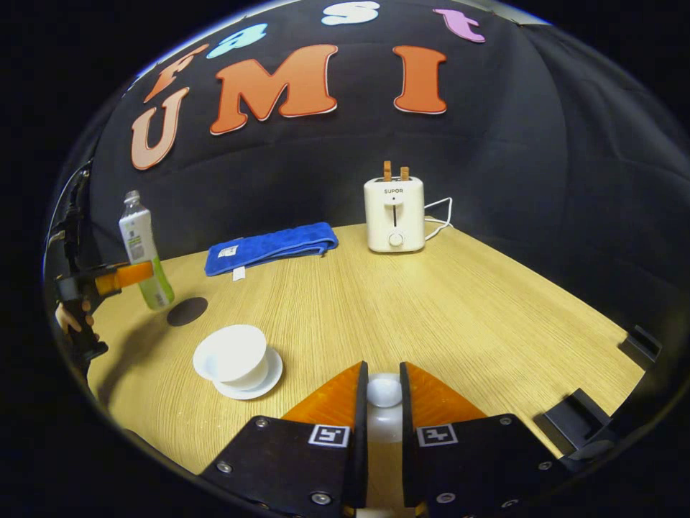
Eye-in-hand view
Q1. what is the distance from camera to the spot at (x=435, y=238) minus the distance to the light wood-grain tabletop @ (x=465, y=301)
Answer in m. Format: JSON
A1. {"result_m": 0.269}

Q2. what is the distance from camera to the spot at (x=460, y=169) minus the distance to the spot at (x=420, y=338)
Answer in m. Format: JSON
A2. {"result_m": 0.419}

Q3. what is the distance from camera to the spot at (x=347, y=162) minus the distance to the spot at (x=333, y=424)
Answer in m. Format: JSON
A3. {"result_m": 0.535}

